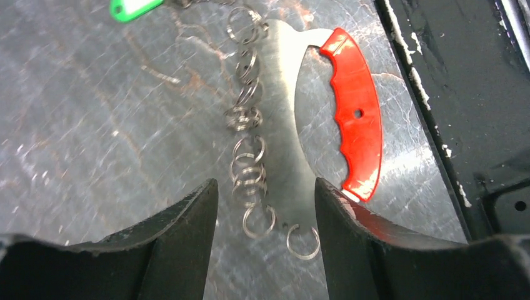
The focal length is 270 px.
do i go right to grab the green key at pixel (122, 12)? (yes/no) No
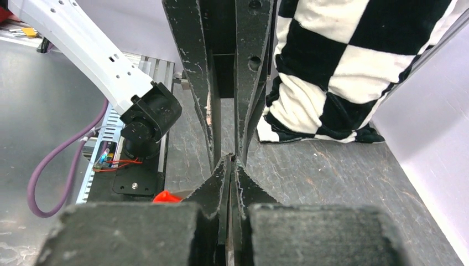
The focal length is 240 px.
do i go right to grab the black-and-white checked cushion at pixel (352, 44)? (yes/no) Yes
